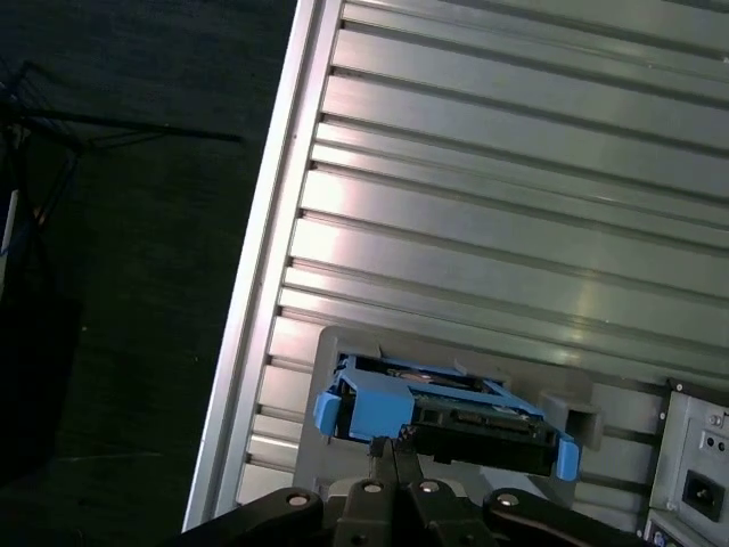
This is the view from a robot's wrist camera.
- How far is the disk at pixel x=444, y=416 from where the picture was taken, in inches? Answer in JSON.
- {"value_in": 8.0}
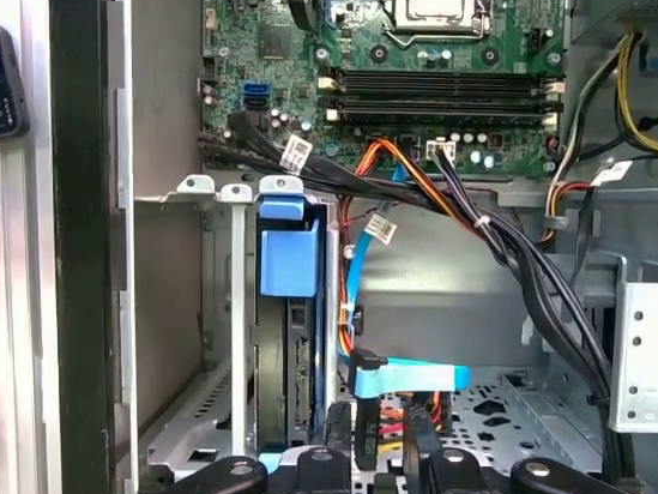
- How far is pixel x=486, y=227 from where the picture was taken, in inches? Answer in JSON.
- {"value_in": 10.5}
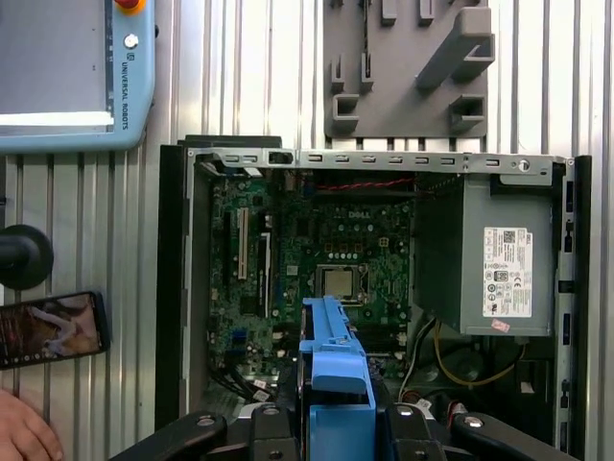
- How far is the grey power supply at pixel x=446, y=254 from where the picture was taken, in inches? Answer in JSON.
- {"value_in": 14.3}
